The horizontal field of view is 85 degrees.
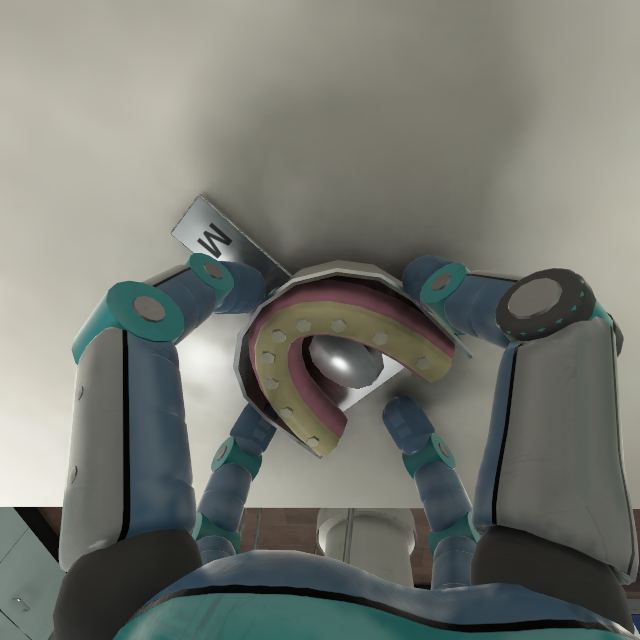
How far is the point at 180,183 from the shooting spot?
0.110 meters

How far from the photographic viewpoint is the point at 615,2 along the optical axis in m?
0.083

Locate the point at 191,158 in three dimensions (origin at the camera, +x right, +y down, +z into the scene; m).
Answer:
(-0.039, -0.050, 0.107)

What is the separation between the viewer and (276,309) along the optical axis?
4.21 inches

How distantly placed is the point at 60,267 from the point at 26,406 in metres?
0.081

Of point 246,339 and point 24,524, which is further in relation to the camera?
point 24,524

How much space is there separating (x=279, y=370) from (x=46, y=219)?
3.76 inches

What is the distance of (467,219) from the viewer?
4.29 inches

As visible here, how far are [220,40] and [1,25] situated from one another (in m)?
0.060

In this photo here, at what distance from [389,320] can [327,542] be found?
493 mm

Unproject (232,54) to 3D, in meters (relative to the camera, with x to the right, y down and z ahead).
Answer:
(-0.024, -0.072, 0.094)

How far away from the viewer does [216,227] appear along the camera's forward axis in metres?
0.113

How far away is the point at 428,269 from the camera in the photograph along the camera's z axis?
9.5 cm

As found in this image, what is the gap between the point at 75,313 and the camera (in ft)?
0.447

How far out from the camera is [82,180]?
112 millimetres

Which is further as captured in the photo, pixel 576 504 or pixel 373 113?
pixel 373 113

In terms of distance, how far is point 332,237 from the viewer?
115mm

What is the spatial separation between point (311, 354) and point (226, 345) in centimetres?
3.6

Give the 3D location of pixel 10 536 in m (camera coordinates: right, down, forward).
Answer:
(-1.434, 1.003, 1.607)

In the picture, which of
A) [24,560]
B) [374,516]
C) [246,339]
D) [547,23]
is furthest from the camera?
[24,560]

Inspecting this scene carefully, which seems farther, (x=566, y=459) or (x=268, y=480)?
(x=268, y=480)

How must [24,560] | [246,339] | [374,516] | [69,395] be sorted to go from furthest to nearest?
[24,560] → [374,516] → [69,395] → [246,339]

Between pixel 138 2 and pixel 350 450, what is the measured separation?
0.171 meters
